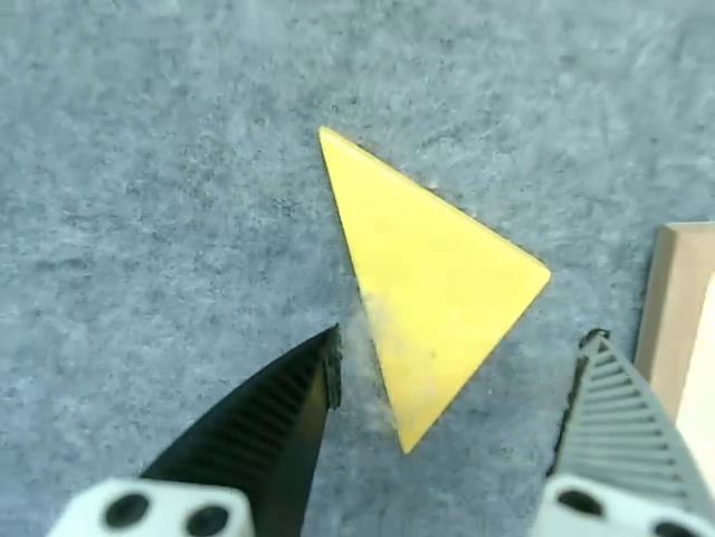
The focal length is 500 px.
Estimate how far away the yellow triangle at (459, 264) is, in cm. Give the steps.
Actual span ≈ 4.3 cm
Edges: (361, 291), (518, 249)
Span in the image = √((518 − 361)² + (291 − 249)²) = 163 px
Depth = focal length × actual span ÷ span in the image = 500 × 4.3 ÷ 163 = 13.2 cm
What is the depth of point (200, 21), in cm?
12.3
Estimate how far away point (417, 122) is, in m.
0.128
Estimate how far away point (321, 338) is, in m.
0.130
